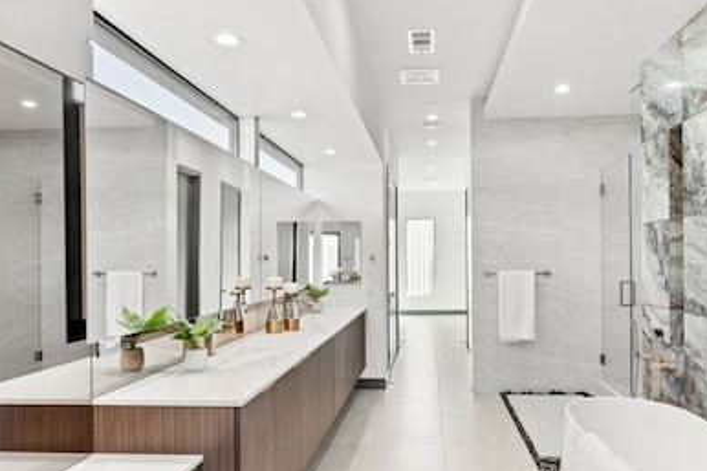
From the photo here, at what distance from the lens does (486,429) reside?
3.57 meters

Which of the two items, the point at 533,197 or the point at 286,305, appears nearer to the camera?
the point at 286,305

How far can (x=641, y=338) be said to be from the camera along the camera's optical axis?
3.14 meters

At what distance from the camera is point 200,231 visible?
2679mm

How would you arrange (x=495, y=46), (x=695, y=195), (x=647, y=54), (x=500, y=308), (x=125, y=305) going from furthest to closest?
(x=500, y=308) → (x=495, y=46) → (x=647, y=54) → (x=695, y=195) → (x=125, y=305)

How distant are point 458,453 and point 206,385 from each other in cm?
195

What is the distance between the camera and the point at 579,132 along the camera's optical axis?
4.65 m

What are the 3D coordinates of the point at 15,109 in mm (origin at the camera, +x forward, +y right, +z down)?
(1535, -953, -353)

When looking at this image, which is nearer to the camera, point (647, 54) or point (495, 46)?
point (647, 54)

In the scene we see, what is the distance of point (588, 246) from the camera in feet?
15.0

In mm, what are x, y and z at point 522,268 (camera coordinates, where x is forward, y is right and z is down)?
(4658, 1647, 326)

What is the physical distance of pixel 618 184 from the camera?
4.27 metres

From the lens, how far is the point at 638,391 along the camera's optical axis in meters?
3.37

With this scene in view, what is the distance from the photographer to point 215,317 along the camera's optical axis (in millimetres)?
2810

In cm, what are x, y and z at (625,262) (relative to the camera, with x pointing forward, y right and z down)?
(414, 238, 24)

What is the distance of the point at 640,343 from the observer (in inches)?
130

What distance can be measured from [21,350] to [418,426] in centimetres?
286

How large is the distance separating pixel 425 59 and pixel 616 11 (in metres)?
1.58

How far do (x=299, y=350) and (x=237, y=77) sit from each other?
149 centimetres

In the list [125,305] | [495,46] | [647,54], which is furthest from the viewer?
[495,46]

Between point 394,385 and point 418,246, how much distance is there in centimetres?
595

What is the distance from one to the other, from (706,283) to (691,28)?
4.57 feet
